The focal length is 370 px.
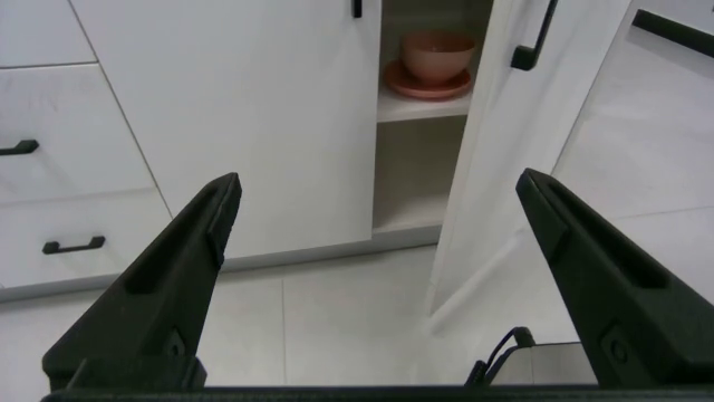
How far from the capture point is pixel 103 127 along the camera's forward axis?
54.3 cm

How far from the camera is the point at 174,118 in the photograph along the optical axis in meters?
0.551

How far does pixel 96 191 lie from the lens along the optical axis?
61.1 centimetres

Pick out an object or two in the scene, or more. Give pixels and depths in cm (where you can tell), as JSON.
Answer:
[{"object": "pink bowl", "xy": [438, 53]}, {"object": "plate", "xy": [415, 86], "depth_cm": 67.4}]

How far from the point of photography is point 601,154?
1.230m

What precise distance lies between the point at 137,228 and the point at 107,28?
1.159 ft

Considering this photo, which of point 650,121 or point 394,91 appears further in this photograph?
point 650,121

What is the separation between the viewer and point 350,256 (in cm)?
89.3

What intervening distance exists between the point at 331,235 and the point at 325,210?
71 mm

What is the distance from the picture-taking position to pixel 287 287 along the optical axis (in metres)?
0.833

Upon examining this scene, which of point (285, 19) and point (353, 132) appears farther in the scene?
point (353, 132)

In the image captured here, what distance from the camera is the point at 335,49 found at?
525 millimetres

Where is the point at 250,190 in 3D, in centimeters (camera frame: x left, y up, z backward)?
(19.4, 2.8, -65.3)

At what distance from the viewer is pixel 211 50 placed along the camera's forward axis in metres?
0.498

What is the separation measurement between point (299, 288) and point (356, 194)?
27.3cm

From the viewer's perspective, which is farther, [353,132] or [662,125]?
[662,125]

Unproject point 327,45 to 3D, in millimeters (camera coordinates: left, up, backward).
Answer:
(46, 227, -519)

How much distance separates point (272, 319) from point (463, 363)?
39.6 cm
